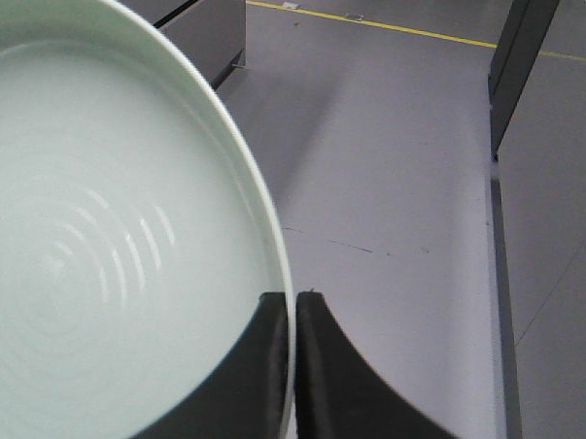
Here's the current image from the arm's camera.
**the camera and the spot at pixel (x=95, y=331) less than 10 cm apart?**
no

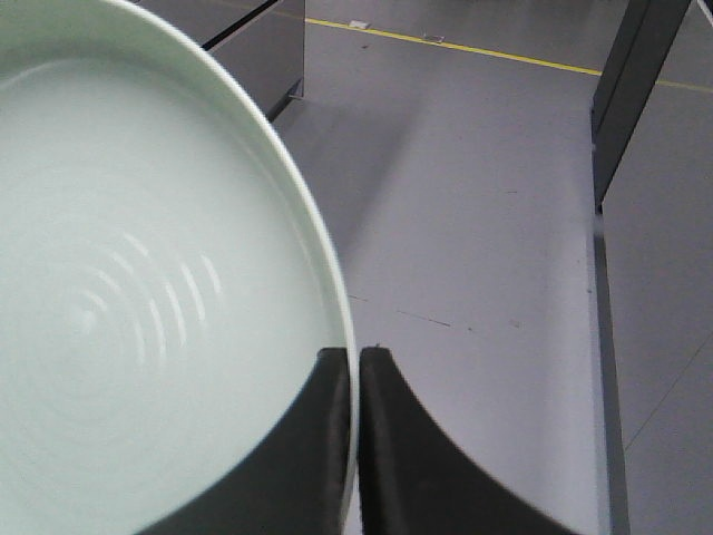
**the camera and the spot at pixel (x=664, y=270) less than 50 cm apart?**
no

